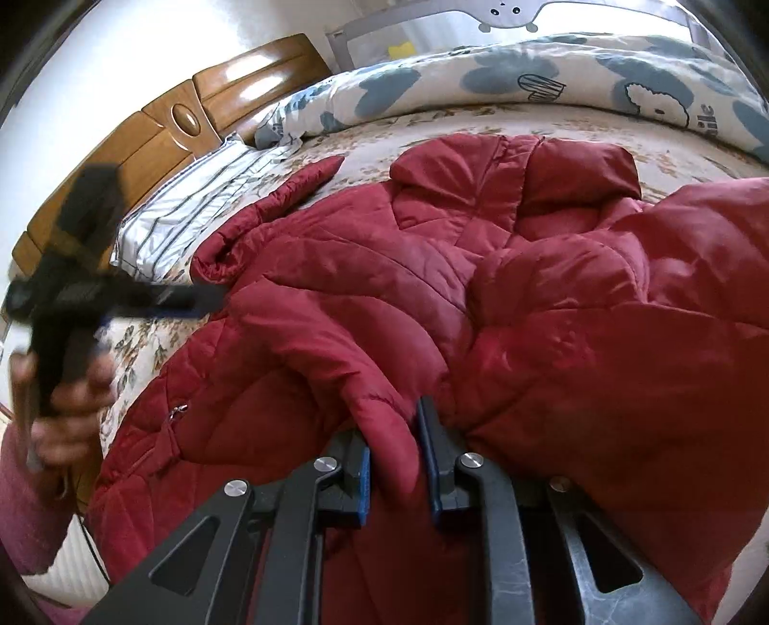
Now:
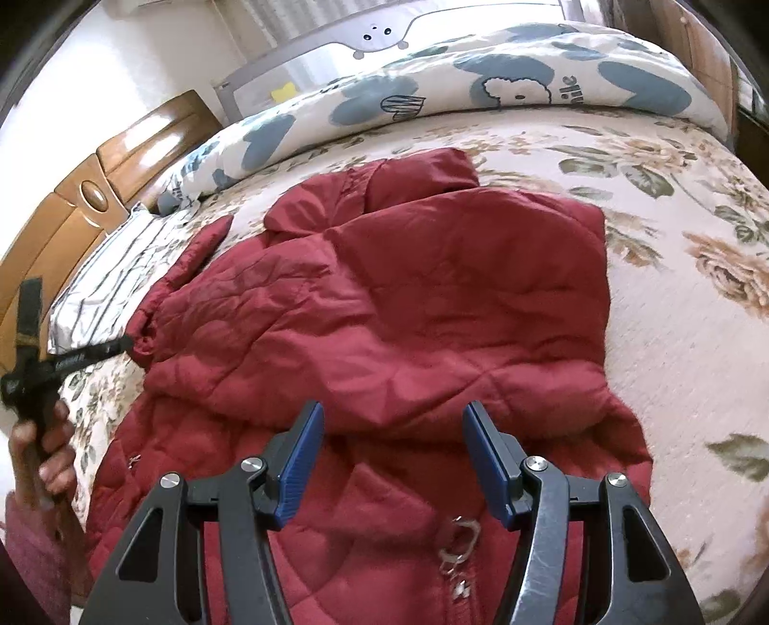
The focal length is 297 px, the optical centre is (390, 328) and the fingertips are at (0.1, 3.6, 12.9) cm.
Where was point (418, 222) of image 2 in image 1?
[615, 222]
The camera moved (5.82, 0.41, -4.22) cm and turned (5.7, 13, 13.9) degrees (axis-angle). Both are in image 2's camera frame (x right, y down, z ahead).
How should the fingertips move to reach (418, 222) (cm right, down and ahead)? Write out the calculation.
Match in image 1: (615, 222)
Lens distortion: too large to triangulate
Estimated depth ≈ 18.7 cm
Right of the camera ≈ 1.9 cm
Down from the camera ≈ -7.0 cm
Offset = (right, down, depth) - fingertips = (1.9, -7.0, 18.7) - (0.1, 3.6, 12.9) = (1.8, -10.6, 5.8) cm
Between the fingers? no
